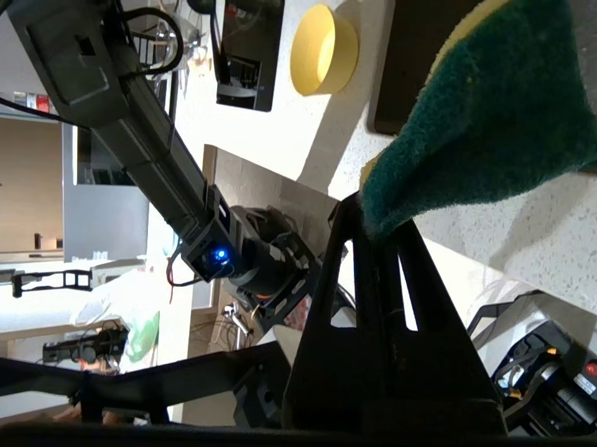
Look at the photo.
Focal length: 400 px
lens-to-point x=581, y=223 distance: 289 mm
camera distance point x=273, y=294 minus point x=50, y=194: -2311 mm
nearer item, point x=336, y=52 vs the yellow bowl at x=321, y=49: Point x=336, y=52
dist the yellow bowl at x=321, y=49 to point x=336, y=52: 108 mm
